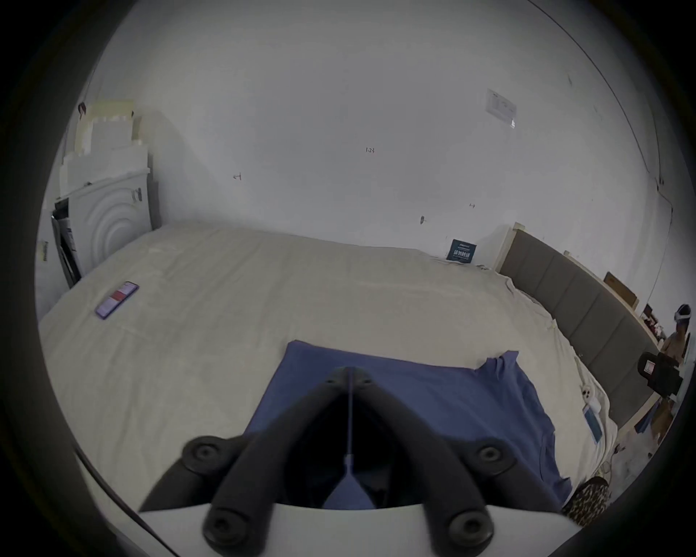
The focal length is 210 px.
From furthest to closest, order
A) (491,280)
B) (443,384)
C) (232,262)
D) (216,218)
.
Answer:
(216,218)
(491,280)
(232,262)
(443,384)

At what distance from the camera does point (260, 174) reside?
2.868 feet

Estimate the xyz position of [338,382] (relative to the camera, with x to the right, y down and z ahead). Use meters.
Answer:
(-0.005, 0.051, 0.093)

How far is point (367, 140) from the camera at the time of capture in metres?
0.808

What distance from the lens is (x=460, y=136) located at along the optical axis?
771 mm

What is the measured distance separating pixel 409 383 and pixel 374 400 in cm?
34.8

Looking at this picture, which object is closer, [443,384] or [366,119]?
[443,384]

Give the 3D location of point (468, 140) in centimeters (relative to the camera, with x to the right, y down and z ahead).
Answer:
(61.4, -70.9, 77.9)

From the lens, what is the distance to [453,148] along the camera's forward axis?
0.810 metres

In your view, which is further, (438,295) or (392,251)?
(392,251)

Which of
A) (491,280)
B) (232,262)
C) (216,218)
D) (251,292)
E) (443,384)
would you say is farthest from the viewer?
(216,218)

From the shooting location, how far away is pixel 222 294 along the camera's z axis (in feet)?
1.579

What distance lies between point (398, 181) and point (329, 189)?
33.6cm

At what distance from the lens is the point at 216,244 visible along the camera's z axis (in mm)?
733

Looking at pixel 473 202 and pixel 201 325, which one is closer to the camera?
pixel 201 325

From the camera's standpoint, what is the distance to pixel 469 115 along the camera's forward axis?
0.706m

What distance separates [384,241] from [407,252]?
0.437 ft

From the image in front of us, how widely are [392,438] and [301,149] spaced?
3.415 feet

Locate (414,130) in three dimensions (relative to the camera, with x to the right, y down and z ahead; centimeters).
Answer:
(31.3, -70.5, 77.5)

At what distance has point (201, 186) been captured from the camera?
87.0 centimetres

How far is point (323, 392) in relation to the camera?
84mm

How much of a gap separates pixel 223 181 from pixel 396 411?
119.1 cm

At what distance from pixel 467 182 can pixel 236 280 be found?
114.4cm
